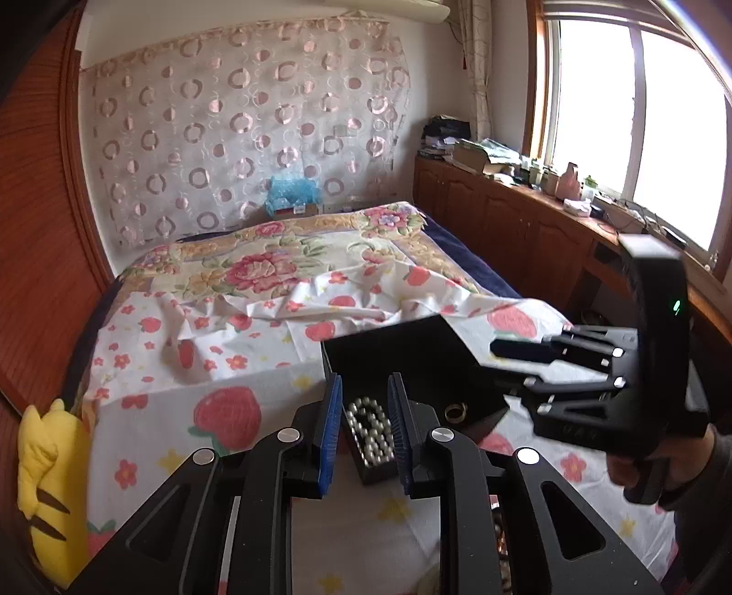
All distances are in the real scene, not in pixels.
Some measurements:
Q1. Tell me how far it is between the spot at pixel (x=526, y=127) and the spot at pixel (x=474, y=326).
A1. 1.839 meters.

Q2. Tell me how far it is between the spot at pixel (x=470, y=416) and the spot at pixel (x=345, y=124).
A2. 1.989 meters.

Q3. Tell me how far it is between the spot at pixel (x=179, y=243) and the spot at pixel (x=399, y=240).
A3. 1.030 meters.

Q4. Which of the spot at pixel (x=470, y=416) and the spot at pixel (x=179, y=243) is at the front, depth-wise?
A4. The spot at pixel (x=470, y=416).

